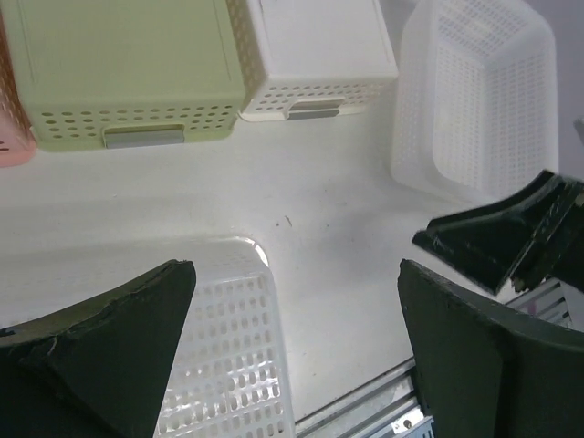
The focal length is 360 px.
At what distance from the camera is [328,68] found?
1.333 ft

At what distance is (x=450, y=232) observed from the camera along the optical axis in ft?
0.988

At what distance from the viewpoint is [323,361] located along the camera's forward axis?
1.464ft

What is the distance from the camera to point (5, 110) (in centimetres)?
29.2

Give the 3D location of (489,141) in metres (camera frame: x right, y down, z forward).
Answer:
(0.343, -0.141, 0.618)

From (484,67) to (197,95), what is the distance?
0.557m

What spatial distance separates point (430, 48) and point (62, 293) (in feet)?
1.737

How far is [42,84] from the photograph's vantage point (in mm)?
285

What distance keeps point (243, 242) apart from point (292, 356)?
15.0cm

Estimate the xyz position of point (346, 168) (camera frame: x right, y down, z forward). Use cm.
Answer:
(7.5, -7.6, 50.1)

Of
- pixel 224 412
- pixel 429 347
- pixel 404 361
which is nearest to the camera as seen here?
pixel 429 347

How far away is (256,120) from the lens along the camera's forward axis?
17.71 inches

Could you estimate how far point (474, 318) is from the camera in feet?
0.276

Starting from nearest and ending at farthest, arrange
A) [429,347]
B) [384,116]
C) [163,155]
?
[429,347] < [163,155] < [384,116]

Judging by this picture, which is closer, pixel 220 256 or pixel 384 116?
pixel 220 256

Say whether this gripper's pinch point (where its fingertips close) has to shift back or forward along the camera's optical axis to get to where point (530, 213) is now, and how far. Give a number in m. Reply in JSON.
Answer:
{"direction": "forward", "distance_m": 0.114}

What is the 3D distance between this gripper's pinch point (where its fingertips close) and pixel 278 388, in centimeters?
21.5

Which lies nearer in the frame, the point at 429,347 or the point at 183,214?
the point at 429,347

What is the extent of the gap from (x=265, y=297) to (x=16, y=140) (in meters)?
0.261

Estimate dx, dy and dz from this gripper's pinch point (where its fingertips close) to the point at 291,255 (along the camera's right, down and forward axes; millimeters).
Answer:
(-1, 24, 299)

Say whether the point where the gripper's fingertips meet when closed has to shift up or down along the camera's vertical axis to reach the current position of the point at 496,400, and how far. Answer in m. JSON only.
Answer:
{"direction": "down", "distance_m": 0.019}

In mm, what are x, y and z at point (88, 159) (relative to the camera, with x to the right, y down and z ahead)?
(-211, -65, 365)

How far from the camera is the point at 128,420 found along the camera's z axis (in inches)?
3.78

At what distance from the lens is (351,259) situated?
0.485 metres

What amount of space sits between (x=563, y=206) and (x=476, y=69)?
49.4 cm

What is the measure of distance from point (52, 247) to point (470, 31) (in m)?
0.677

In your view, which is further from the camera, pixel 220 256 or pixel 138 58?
pixel 220 256
